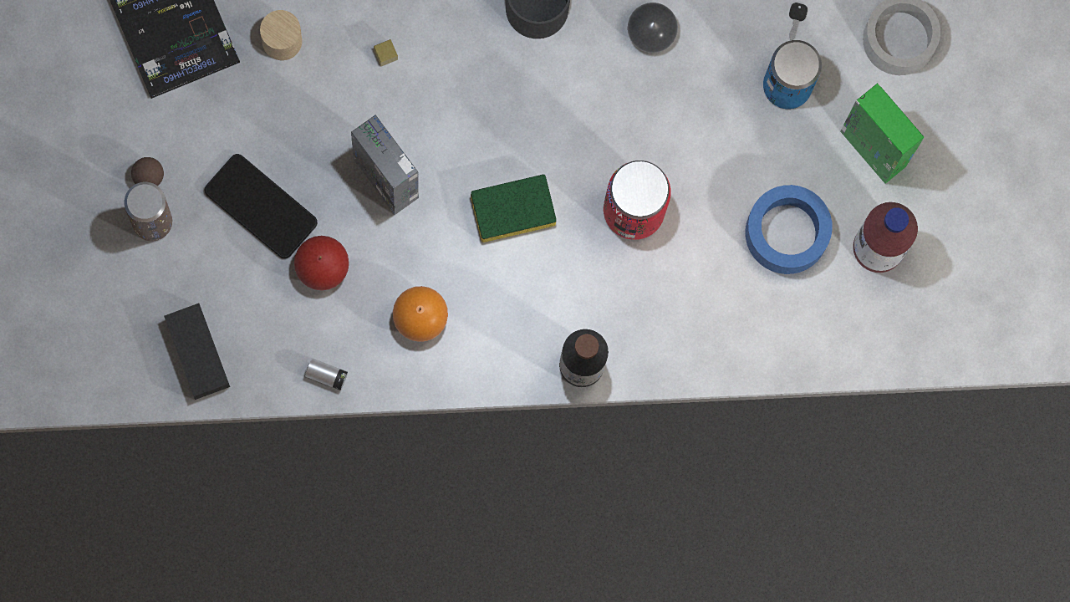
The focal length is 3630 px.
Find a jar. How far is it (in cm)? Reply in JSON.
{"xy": [636, 200], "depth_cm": 465.4}
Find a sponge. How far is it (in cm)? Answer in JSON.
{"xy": [513, 208], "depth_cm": 475.8}
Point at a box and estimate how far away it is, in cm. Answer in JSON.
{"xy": [384, 165], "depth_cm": 462.4}
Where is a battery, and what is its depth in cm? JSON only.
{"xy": [326, 374], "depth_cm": 471.7}
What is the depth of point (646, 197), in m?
4.655
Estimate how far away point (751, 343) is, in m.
4.767
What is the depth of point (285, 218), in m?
4.769
